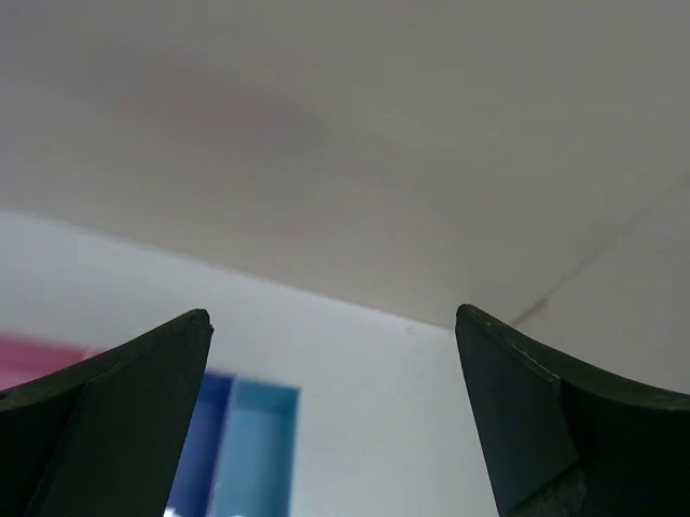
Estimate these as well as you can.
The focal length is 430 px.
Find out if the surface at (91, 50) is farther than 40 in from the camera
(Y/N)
N
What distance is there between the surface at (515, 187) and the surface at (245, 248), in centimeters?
36 cm
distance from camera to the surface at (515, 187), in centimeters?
52 cm
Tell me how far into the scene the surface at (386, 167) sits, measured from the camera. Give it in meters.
0.50 m
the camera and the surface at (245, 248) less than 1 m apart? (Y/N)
Y
